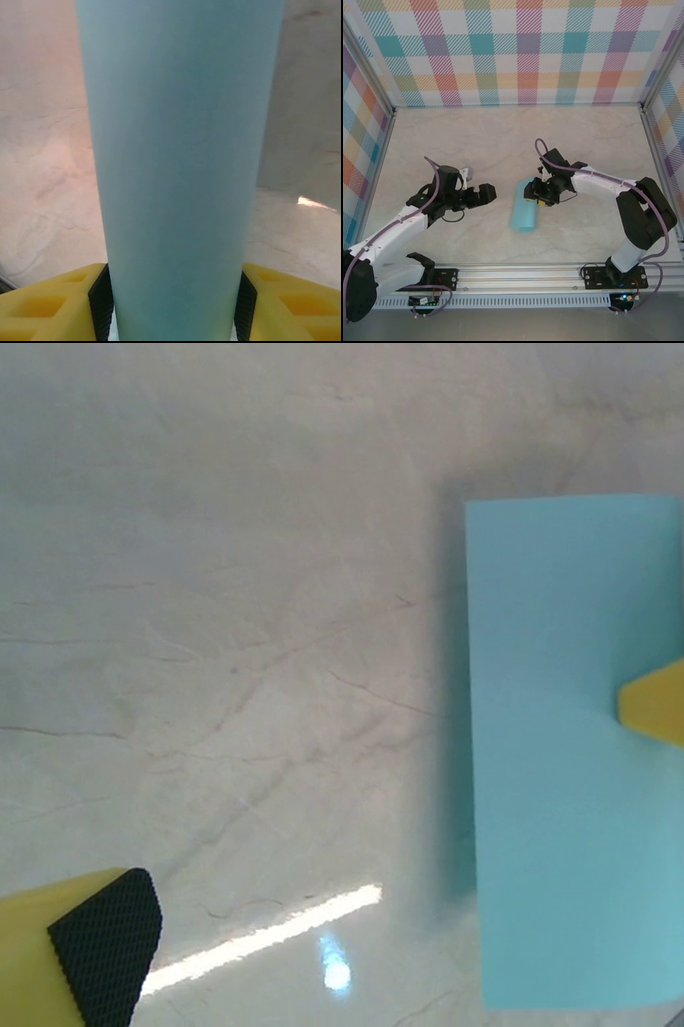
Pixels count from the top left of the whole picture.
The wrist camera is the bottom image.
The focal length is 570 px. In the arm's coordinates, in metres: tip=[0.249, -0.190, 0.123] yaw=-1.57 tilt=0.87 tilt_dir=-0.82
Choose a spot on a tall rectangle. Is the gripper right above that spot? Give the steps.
Tall rectangle: pixel (574, 752)
Spot straight below the gripper: (202, 822)
Gap right in the picture: about 0.121 m
Gap up in the picture: about 0.019 m
Picture right, in the arm's axes = (cos(yaw), sin(yaw)) = (cos(-1.57), sin(-1.57)) = (0.001, -1.000)
Picture up, in the arm's axes = (-sin(yaw), cos(yaw)) = (1.000, 0.001)
Move = gap right * picture right + gap up * picture up = 0.121 * (0.001, -1.000) + 0.019 * (1.000, 0.001) = (0.019, -0.121) m
Target = tip + move = (0.249, -0.190) + (0.019, -0.121) = (0.268, -0.311) m
Length of the move = sqrt(0.019^2 + (-0.121)^2) = 0.122 m
Lined up (within 0.02 m)? 0.122 >= 0.02, so no
